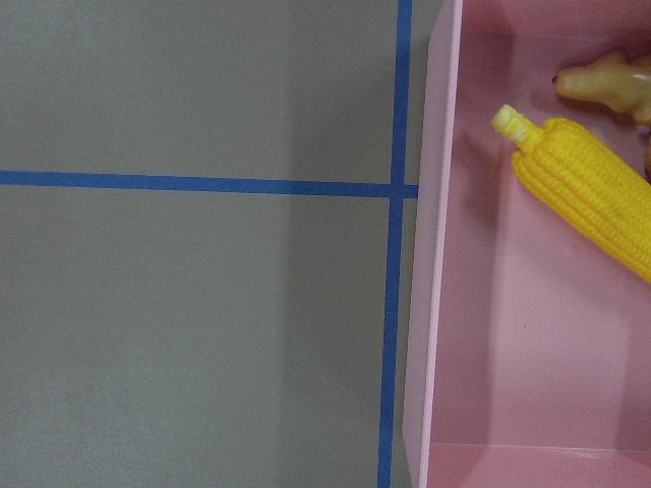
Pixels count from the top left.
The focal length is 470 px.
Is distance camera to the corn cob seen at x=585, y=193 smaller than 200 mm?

no

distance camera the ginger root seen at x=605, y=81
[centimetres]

roughly 31.3 cm

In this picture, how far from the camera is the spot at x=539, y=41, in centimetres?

roughly 33.3 cm

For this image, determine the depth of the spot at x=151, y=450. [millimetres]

roughly 357 mm

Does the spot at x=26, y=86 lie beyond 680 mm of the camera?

no

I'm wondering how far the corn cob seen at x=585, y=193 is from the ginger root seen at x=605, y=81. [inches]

roughly 3.2 in

